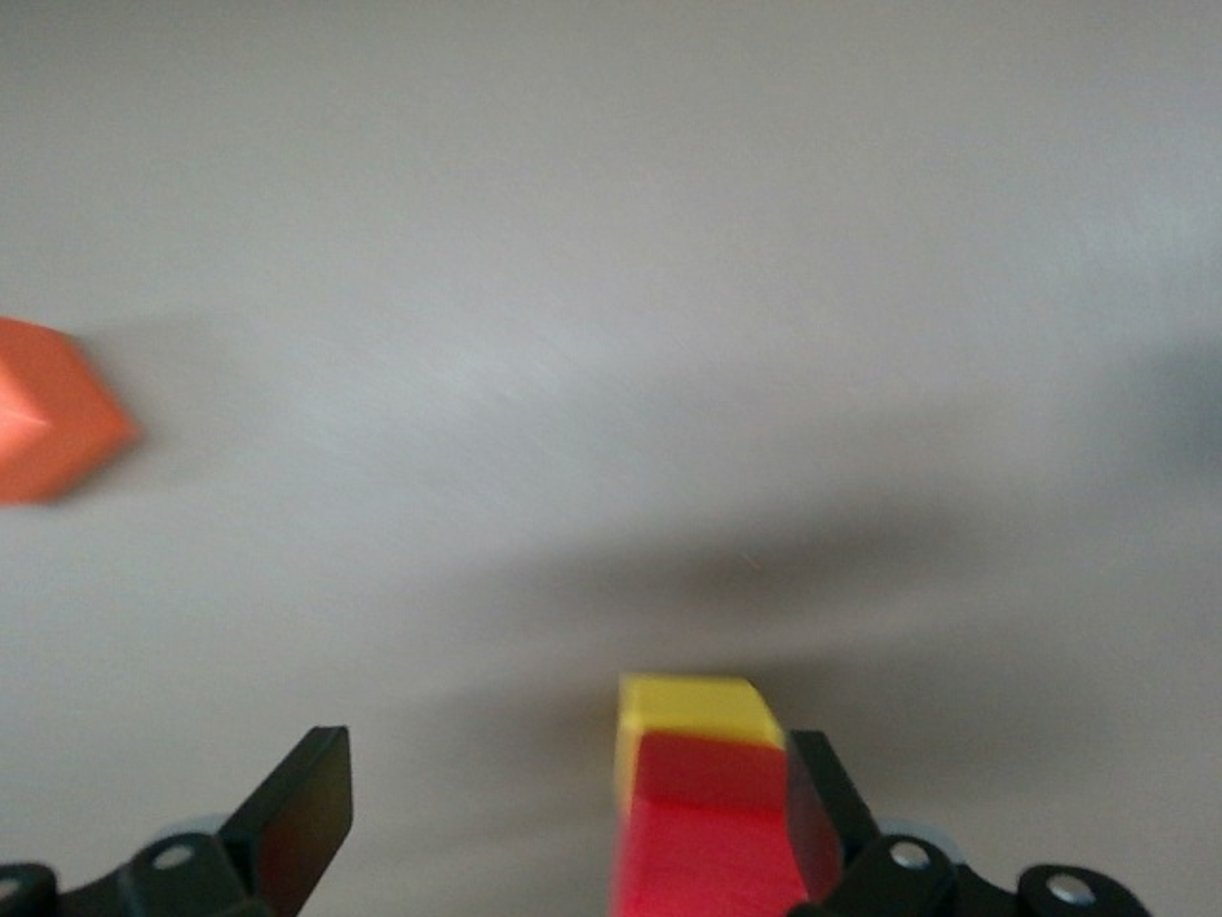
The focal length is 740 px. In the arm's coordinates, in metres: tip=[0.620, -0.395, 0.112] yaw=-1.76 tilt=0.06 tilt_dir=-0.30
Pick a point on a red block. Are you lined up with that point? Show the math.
Red block: at (705, 841)
Going straight down, the gripper lands at: (588, 623)
Gap right in the image ≈ 0.033 m
Gap up in the image ≈ -0.038 m
Image right, in the arm's axes = (cos(yaw), sin(yaw)) = (cos(-1.76), sin(-1.76)) = (-0.188, -0.982)
Image up, in the arm's axes = (-sin(yaw), cos(yaw)) = (0.982, -0.188)
Move = gap right * image right + gap up * image up = 0.033 * (-0.188, -0.982) + (-0.038) * (0.982, -0.188) = (-0.044, -0.025) m
New position = tip + move = (0.620, -0.395) + (-0.044, -0.025) = (0.576, -0.420) m
Distance to move = sqrt((-0.044)^2 + (-0.025)^2) = 0.051 m
Lined up (within 0.02 m)? 0.051 >= 0.02, so no
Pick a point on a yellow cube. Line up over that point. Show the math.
Yellow cube: at (697, 705)
Going straight down, the gripper lands at: (588, 623)
Gap right in the image ≈ 0.038 m
Gap up in the image ≈ -0.024 m
Image right, in the arm's axes = (cos(yaw), sin(yaw)) = (cos(-1.76), sin(-1.76)) = (-0.188, -0.982)
Image up, in the arm's axes = (-sin(yaw), cos(yaw)) = (0.982, -0.188)
Move = gap right * image right + gap up * image up = 0.038 * (-0.188, -0.982) + (-0.024) * (0.982, -0.188) = (-0.031, -0.033) m
New position = tip + move = (0.620, -0.395) + (-0.031, -0.033) = (0.589, -0.428) m
Distance to move = sqrt((-0.031)^2 + (-0.033)^2) = 0.045 m
Lined up to begin with (within 0.02 m)? 0.045 >= 0.02, so no
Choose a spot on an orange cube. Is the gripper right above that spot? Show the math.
Orange cube: at (52, 409)
Going straight down, the gripper lands at: (588, 623)
Gap right in the image ≈ -0.177 m
Gap up in the image ≈ 0.082 m
Image right, in the arm's axes = (cos(yaw), sin(yaw)) = (cos(-1.76), sin(-1.76)) = (-0.188, -0.982)
Image up, in the arm's axes = (-sin(yaw), cos(yaw)) = (0.982, -0.188)
Move = gap right * image right + gap up * image up = -0.177 * (-0.188, -0.982) + 0.082 * (0.982, -0.188) = (0.114, 0.158) m
New position = tip + move = (0.620, -0.395) + (0.114, 0.158) = (0.734, -0.237) m
Distance to move = sqrt(0.114^2 + 0.158^2) = 0.195 m
Lined up (within 0.02 m)? 0.195 >= 0.02, so no
